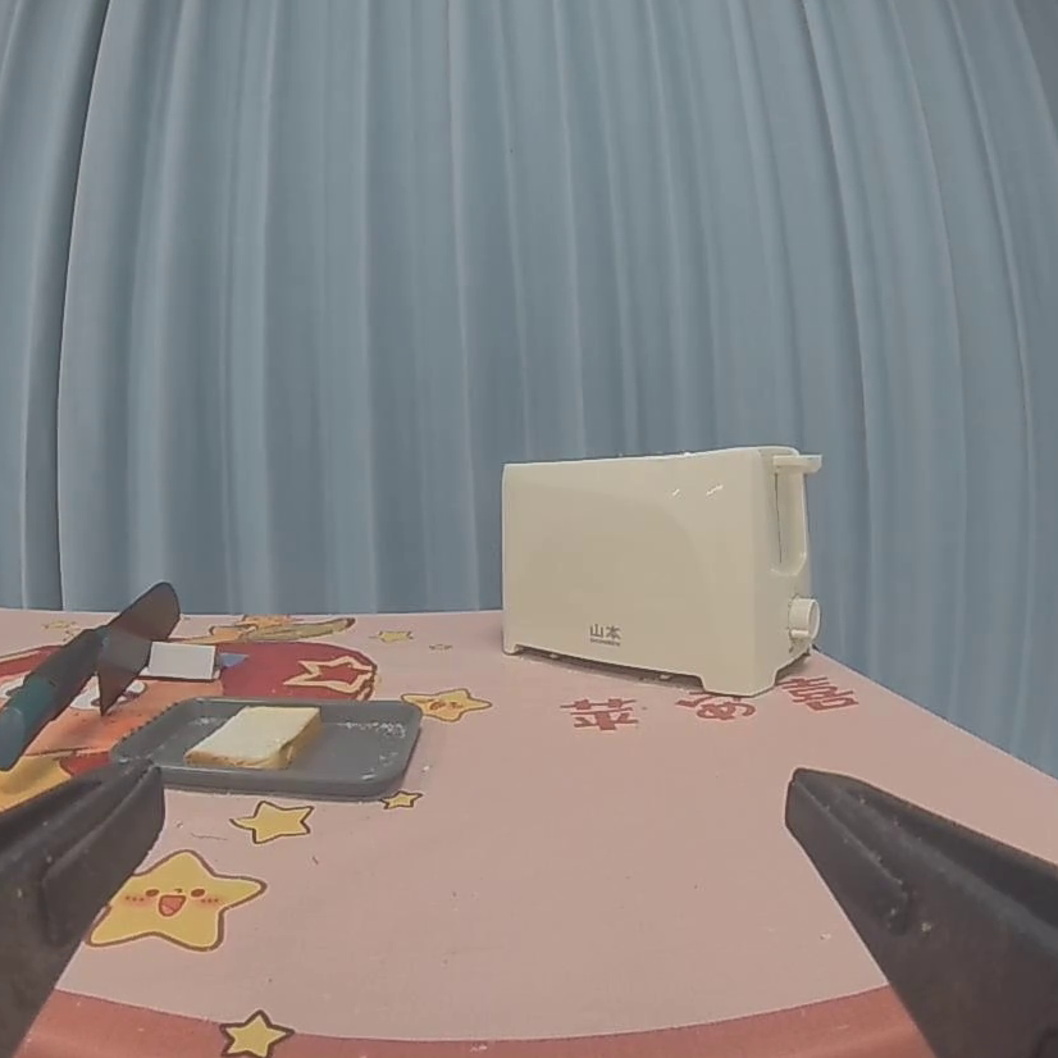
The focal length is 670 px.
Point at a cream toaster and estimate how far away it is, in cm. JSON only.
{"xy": [638, 562], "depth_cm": 45.2}
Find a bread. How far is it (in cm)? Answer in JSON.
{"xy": [263, 739], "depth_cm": 33.3}
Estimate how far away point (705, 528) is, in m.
0.42
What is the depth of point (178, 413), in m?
1.24
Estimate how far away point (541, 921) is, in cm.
19.9
